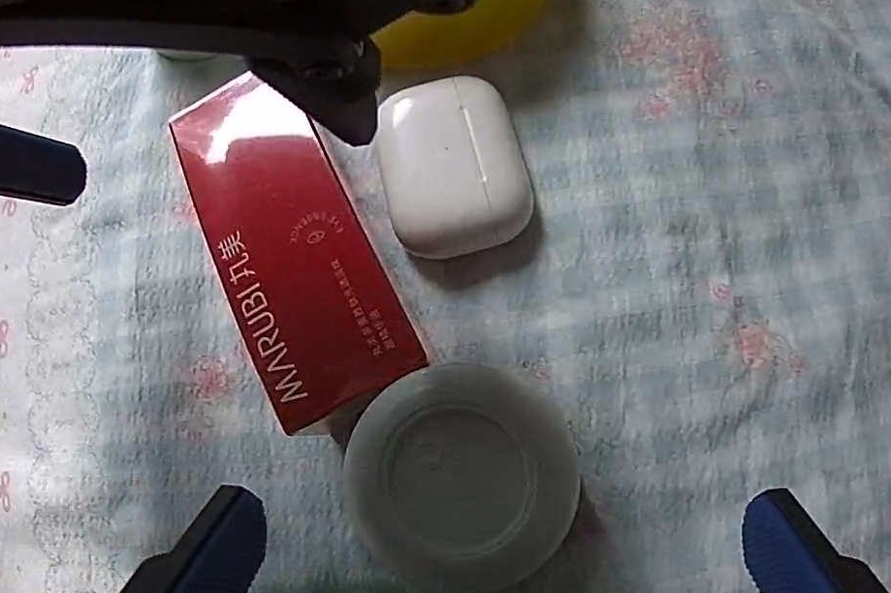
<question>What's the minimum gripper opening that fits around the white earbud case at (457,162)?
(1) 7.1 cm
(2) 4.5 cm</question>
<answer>2</answer>
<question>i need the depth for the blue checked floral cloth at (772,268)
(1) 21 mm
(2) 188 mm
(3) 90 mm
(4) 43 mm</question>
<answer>2</answer>
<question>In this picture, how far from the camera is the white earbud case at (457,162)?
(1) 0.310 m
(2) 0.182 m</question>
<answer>2</answer>
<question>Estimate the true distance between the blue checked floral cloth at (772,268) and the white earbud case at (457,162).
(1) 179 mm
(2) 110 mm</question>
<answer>2</answer>
